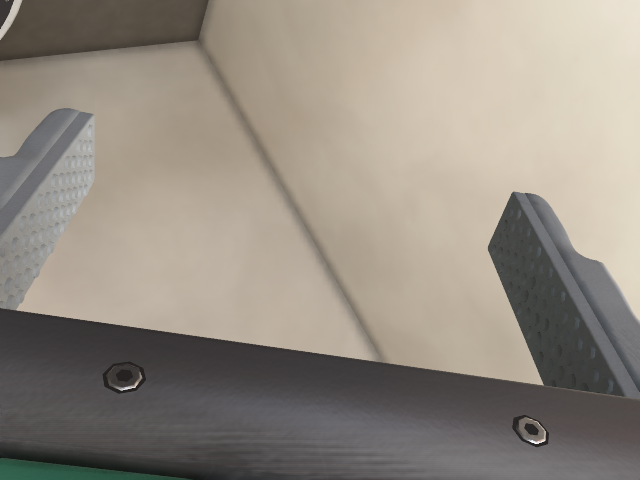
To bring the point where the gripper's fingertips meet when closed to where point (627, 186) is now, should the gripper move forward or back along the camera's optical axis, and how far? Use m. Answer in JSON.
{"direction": "forward", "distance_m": 0.715}

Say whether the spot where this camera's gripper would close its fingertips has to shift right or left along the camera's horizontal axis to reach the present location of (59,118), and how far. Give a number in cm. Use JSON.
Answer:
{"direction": "left", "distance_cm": 5.8}

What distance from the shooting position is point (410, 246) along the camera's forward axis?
4.281ft

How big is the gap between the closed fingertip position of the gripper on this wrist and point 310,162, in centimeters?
137.6

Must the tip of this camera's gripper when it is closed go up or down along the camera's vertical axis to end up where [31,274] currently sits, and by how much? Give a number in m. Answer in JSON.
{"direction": "down", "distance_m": 0.022}

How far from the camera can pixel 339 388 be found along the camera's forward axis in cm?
7.6

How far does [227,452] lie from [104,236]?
1431 millimetres

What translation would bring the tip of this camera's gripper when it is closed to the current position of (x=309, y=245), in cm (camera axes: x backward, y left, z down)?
(-144.5, 2.4, 2.9)

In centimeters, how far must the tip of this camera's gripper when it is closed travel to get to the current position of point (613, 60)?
83.2

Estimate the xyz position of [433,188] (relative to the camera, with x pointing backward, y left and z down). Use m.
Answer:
(-1.201, -0.225, -0.102)

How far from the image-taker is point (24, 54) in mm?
1566

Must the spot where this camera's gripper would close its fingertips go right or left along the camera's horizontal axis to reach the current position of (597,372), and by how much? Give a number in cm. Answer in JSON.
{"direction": "right", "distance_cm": 5.6}

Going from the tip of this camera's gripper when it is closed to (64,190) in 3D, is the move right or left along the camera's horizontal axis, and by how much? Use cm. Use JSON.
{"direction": "left", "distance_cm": 5.3}

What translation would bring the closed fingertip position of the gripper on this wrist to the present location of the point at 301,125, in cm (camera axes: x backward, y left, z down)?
(-135.1, 4.2, -27.2)

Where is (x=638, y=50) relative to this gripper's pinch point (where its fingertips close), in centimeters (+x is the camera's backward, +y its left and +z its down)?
(-65.1, -43.3, -24.0)

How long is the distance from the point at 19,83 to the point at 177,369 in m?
1.689

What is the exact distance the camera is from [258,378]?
7.4 centimetres

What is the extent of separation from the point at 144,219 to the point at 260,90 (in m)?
0.469

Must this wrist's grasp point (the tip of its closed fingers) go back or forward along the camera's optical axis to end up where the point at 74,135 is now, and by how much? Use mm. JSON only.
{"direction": "back", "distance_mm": 24}

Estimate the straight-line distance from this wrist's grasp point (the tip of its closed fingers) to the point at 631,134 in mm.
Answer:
831
